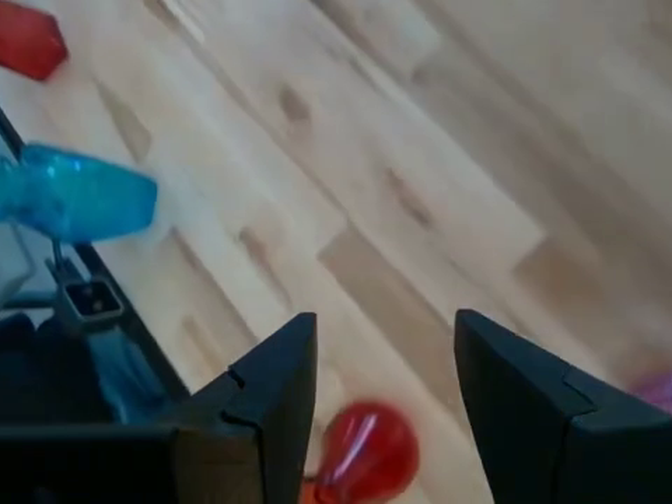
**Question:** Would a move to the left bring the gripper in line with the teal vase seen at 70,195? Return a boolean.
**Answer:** True

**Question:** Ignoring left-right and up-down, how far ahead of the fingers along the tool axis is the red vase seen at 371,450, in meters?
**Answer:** 0.137 meters.

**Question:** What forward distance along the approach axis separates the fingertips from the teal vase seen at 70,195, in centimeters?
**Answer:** 23.3 centimeters.

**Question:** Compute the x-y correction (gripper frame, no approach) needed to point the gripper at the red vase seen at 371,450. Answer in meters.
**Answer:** 0.007 meters to the right / 0.171 meters down.

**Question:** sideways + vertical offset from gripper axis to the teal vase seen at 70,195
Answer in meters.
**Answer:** 0.216 meters to the left / 0.023 meters down.

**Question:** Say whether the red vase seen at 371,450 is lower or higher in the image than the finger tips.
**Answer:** Lower.

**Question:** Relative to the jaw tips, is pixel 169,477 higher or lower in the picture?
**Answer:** Lower.

